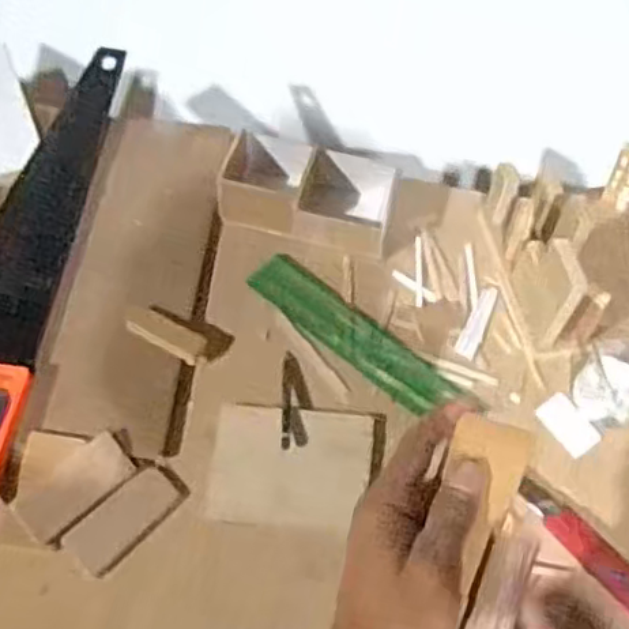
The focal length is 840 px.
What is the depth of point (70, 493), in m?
0.661
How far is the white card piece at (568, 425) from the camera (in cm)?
75.8
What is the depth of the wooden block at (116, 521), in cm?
65.6
